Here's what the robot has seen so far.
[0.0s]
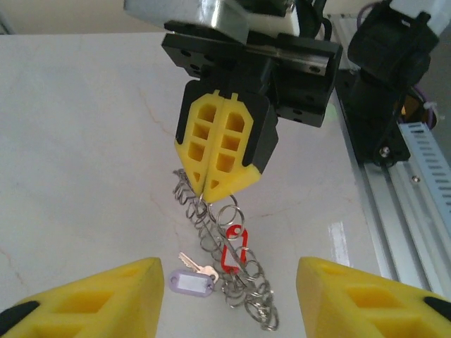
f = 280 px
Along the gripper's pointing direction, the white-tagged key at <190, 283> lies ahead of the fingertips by 13.9 cm.
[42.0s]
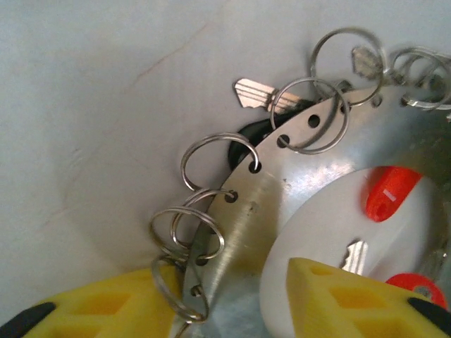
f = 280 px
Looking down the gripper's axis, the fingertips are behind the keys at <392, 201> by 2.3 cm.
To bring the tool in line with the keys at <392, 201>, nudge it right.
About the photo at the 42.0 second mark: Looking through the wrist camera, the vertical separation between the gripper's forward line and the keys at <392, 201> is 1.4 cm up.
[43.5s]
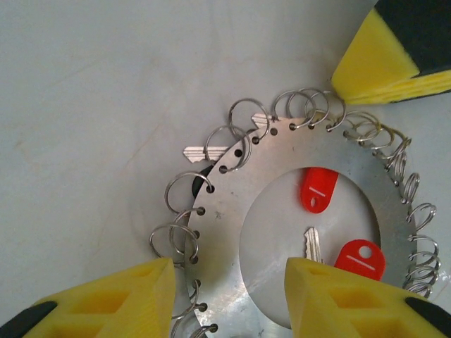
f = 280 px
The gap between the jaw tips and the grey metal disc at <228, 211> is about 5.0 cm.
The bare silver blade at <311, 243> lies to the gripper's right.
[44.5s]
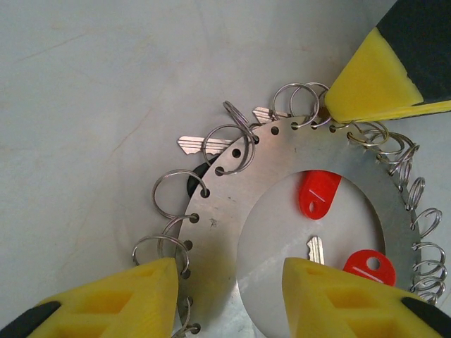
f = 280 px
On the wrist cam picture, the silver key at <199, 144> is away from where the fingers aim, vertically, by 2.7 cm up.
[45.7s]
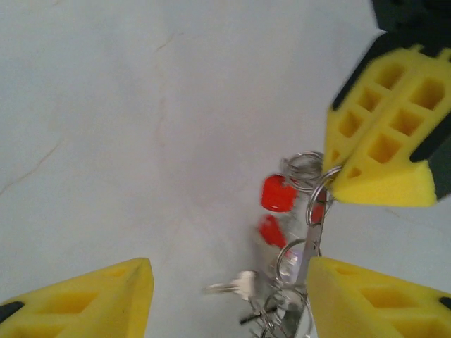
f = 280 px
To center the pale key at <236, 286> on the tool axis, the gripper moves 0.7 cm to the right and 12.6 cm down.
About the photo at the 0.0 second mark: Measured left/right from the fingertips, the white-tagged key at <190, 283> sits 3.9 cm to the left.
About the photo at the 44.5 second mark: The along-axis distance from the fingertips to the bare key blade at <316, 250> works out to 4.1 cm.
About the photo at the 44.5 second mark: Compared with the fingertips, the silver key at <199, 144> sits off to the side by 1.4 cm to the left.
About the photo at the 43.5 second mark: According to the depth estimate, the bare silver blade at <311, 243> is 15.5 cm from the camera.
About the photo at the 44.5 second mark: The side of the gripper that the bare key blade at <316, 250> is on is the right.
